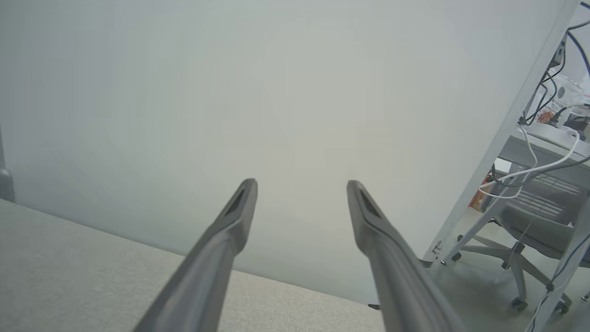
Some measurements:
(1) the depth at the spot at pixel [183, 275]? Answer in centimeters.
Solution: about 6.1 centimeters
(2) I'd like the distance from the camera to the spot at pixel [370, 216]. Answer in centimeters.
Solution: about 8.1 centimeters
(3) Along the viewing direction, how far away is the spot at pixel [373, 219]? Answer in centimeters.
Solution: about 8.0 centimeters
